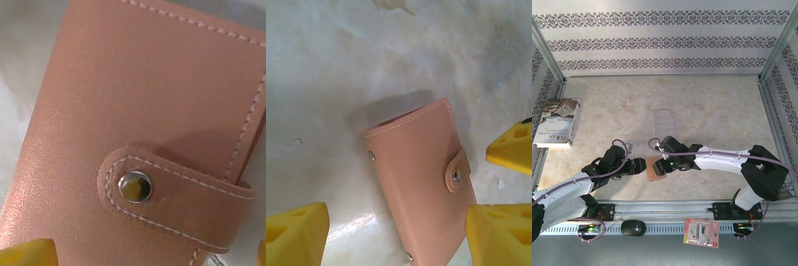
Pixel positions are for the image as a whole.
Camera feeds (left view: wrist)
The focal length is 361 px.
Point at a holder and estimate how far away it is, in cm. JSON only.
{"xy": [146, 108], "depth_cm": 10.8}
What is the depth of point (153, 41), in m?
0.11
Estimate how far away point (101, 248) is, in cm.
11.5
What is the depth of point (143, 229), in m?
0.11
